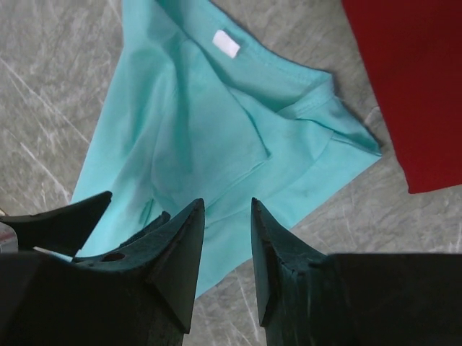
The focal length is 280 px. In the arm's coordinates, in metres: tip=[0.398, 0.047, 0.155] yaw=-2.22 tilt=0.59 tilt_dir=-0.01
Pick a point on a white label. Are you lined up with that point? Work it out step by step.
White label: at (227, 45)
Where the gripper would land: (282, 142)
Offset right in the image ≈ -0.055 m
Offset up in the image ≈ 0.080 m
Image right, in the arm's axes = (cos(yaw), sin(yaw)) = (cos(-2.22), sin(-2.22)) = (-0.605, -0.797)
Image up, in the arm's axes = (-sin(yaw), cos(yaw)) = (0.797, -0.605)
Move = offset right · image right + offset up · image up = -0.055 · (-0.605, -0.797) + 0.080 · (0.797, -0.605) = (0.097, -0.005) m
Goal = tip + move = (0.398, 0.047) + (0.097, -0.005) = (0.495, 0.042) m
Length of the move = √(0.097² + (-0.005)²) = 0.097 m
Lined up (within 0.02 m)? 0.097 ≥ 0.02, so no
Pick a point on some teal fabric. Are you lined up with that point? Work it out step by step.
Teal fabric: at (198, 122)
Where the gripper would land: (282, 142)
Offset right in the image ≈ -0.094 m
Offset up in the image ≈ 0.006 m
Image right, in the arm's axes = (cos(yaw), sin(yaw)) = (cos(-2.22), sin(-2.22)) = (-0.605, -0.797)
Image up, in the arm's axes = (-sin(yaw), cos(yaw)) = (0.797, -0.605)
Move = offset right · image right + offset up · image up = -0.094 · (-0.605, -0.797) + 0.006 · (0.797, -0.605) = (0.062, 0.071) m
Goal = tip + move = (0.398, 0.047) + (0.062, 0.071) = (0.460, 0.118) m
Length of the move = √(0.062² + 0.071²) = 0.094 m
Lined up (within 0.02 m)? 0.094 ≥ 0.02, so no
